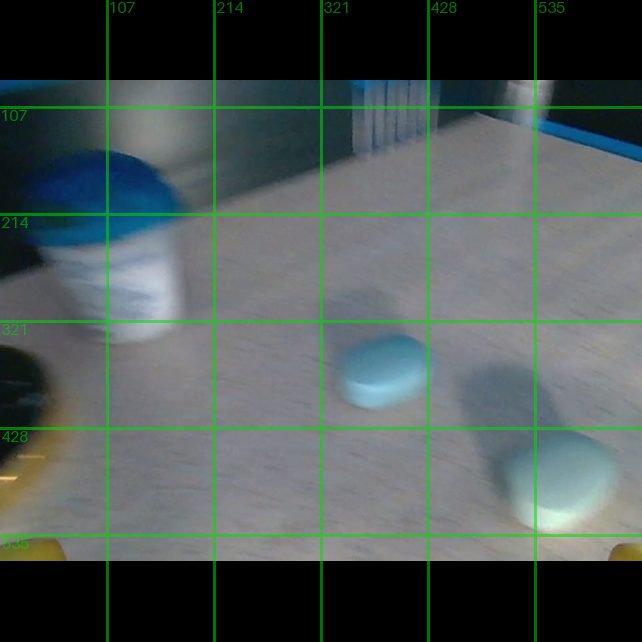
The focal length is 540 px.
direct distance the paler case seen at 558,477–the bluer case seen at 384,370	4.5 inches.
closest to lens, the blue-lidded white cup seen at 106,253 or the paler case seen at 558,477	The paler case.
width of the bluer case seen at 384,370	2.4 inches.
